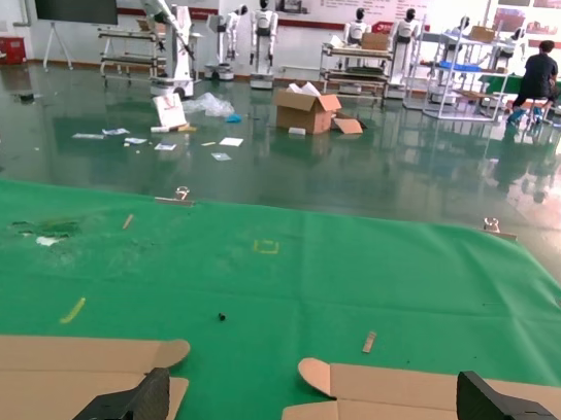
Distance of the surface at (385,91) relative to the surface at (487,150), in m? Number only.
1.88

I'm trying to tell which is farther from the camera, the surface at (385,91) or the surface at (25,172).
surface at (385,91)

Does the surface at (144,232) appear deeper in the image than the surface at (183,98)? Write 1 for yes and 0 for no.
0

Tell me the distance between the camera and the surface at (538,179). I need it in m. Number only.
3.54

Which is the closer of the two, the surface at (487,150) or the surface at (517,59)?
surface at (487,150)

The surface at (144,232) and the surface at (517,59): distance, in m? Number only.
6.14

